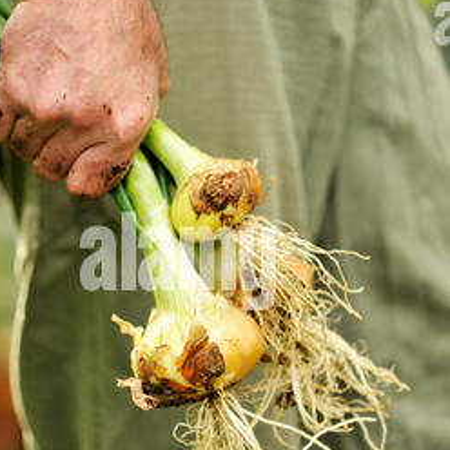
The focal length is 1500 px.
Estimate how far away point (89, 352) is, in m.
0.89
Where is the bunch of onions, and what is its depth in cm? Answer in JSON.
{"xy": [218, 400], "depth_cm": 76.0}
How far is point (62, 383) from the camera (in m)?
0.93
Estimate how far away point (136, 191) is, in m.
0.78
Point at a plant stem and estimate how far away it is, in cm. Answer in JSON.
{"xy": [160, 240], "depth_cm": 76.1}
